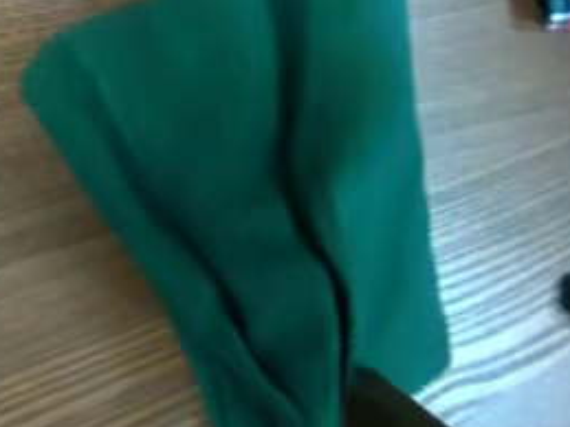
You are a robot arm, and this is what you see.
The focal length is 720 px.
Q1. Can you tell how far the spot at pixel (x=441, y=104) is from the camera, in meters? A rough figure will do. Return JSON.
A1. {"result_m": 0.42}

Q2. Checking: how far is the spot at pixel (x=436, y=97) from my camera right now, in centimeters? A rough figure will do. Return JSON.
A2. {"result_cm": 42}

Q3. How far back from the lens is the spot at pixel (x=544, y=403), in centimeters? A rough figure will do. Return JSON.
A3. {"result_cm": 52}

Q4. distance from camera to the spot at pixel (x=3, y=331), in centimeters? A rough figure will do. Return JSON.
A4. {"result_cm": 29}

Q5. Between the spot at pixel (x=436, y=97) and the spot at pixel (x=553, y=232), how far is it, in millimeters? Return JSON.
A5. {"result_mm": 138}

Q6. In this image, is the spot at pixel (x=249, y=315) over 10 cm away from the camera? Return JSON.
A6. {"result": true}

